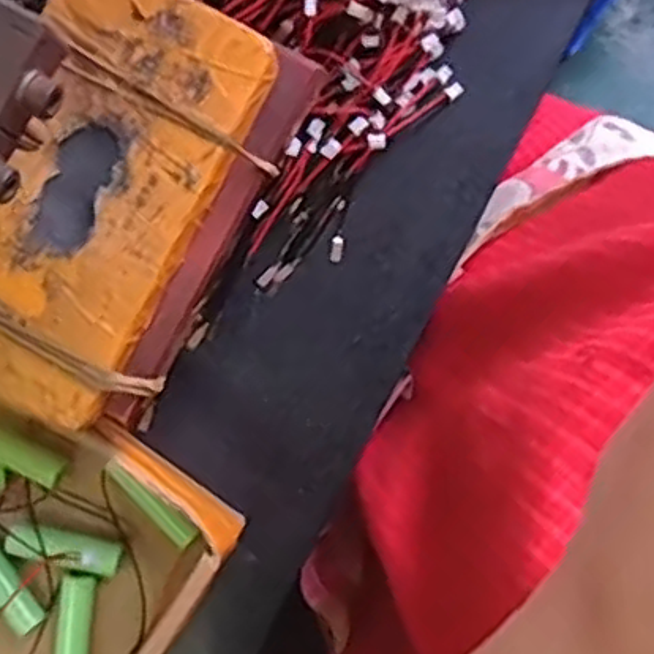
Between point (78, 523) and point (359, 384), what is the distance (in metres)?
0.134

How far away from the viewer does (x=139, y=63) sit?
0.303 meters

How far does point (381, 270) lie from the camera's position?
1.309 ft

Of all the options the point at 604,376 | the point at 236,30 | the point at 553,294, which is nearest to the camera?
the point at 604,376

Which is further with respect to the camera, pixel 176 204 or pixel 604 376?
pixel 176 204

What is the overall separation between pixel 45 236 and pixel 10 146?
0.085 m

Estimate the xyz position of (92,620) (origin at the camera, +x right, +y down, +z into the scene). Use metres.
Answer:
(-0.100, 0.124, 0.395)

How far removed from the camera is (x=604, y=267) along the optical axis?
32.2cm

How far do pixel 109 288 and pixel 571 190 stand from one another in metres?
0.227

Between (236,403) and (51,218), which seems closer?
(51,218)

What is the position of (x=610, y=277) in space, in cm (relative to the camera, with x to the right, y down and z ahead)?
(9.7, -1.8, 31.7)

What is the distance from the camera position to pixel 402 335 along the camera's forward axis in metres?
0.400

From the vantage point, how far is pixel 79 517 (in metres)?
0.396

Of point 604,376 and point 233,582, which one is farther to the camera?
point 233,582

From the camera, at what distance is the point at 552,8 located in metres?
0.397

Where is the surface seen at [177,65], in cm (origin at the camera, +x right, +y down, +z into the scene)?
(-5.1, -8.9, 30.3)

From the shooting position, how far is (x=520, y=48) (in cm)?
39.6

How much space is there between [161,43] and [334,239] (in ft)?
0.413

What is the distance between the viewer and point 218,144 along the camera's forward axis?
0.302 m

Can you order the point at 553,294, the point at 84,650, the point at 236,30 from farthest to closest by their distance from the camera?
1. the point at 84,650
2. the point at 553,294
3. the point at 236,30

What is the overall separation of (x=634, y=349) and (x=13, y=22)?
18.2 cm

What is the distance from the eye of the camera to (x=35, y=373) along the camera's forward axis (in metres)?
0.304

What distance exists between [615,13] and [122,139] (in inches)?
39.98
